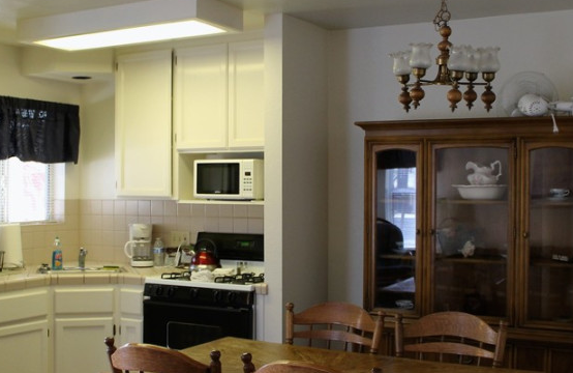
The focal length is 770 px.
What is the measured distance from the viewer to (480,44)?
4.37 m

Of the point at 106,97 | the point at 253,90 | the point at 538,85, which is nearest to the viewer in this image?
the point at 538,85

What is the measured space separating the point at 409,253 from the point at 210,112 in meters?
1.52

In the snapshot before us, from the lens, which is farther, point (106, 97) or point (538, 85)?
point (106, 97)

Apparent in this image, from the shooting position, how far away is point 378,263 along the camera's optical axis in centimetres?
425

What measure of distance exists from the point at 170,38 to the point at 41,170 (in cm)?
174

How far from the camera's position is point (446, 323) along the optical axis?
3.20 metres

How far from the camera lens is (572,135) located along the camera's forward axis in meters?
3.79

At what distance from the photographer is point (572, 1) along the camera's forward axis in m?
3.99

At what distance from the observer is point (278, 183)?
4284 millimetres

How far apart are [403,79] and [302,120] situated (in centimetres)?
137

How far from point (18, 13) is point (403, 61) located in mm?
2340

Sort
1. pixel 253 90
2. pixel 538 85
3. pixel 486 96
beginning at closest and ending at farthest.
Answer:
1. pixel 486 96
2. pixel 538 85
3. pixel 253 90

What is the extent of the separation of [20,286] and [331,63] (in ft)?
7.44

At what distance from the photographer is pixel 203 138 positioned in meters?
4.82

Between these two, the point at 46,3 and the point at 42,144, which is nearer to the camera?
the point at 46,3

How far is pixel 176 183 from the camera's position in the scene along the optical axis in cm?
493

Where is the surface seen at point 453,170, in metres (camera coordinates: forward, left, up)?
(4.10, -0.89, 0.08)

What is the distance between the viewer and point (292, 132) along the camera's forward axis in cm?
439

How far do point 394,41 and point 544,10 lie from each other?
2.79 ft

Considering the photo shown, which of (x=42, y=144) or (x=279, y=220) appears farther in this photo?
(x=42, y=144)

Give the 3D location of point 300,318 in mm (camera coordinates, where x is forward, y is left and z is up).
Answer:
(3465, -63, -595)

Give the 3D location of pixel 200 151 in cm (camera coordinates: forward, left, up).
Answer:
(483, 54, 22)
